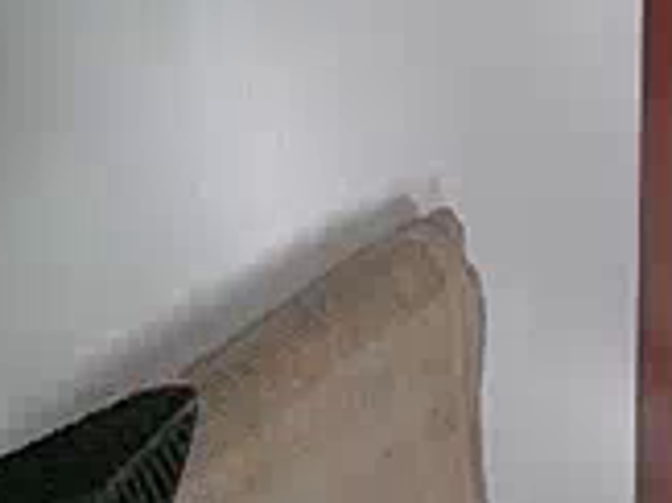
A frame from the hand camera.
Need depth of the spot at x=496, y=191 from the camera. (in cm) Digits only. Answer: 39.7
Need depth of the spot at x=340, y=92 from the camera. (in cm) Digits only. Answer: 31.6
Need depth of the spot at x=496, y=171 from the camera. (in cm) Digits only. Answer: 39.3
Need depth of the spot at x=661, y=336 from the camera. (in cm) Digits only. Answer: 304.9
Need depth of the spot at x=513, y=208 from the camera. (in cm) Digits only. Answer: 41.0
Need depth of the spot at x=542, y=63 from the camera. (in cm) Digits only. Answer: 39.4
